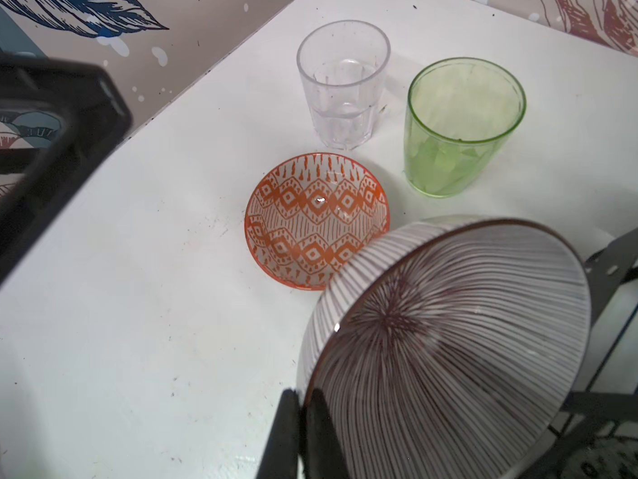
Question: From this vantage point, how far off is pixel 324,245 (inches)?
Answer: 11.4 in

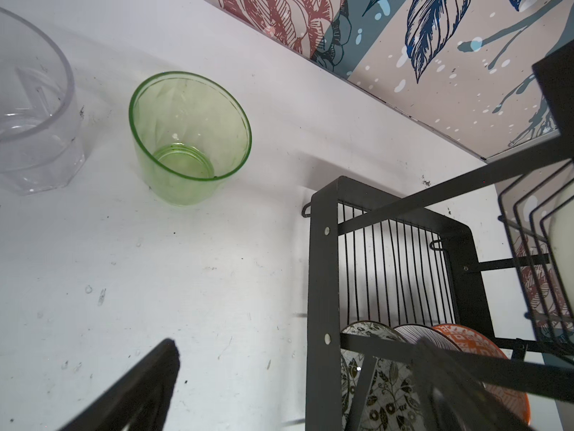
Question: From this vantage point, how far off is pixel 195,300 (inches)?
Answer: 9.0 in

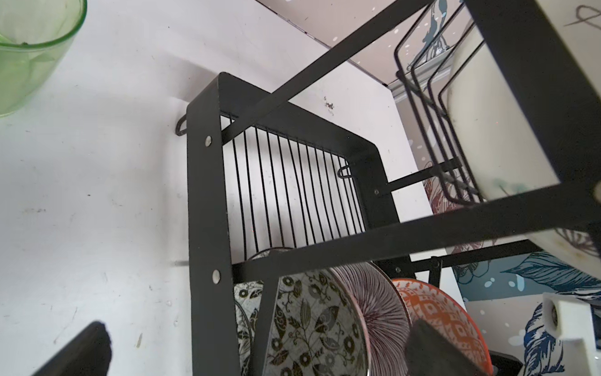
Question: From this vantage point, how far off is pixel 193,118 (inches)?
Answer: 10.0 in

